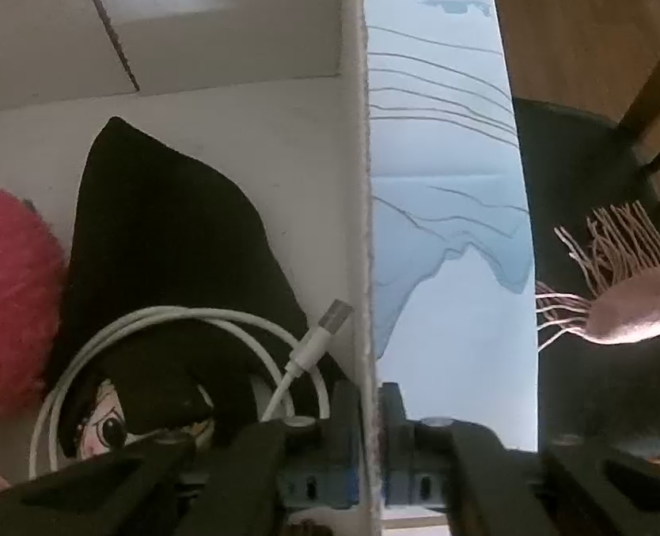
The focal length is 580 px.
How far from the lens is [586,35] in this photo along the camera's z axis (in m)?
1.18

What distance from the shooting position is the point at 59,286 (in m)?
0.20

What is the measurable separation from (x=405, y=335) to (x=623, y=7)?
137.0 centimetres

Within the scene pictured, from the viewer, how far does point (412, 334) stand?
0.742 feet

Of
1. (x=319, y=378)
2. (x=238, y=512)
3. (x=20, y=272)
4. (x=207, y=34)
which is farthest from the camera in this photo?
(x=207, y=34)

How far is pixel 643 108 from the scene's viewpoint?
57.0 cm

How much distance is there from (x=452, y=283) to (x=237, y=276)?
85 mm

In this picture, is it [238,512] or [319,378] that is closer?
[238,512]

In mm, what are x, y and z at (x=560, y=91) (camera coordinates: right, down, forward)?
(478, -370, 1123)

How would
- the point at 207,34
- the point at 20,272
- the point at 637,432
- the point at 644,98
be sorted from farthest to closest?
the point at 644,98 → the point at 637,432 → the point at 207,34 → the point at 20,272

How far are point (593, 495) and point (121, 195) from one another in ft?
0.67

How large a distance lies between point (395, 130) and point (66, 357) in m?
0.17

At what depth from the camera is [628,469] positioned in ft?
0.24

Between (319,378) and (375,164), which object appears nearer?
(319,378)

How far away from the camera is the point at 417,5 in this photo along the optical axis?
11.19 inches

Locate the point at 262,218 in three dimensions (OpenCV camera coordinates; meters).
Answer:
(-0.027, -0.020, 0.237)

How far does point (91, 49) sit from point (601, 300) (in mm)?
466

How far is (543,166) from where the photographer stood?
574 millimetres

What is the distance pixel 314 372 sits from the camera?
0.20m

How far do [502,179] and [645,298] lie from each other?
0.32 metres

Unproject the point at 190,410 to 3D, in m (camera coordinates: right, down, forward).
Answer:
(-0.047, 0.047, 0.188)

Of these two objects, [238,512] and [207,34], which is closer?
[238,512]

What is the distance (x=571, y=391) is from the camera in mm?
499
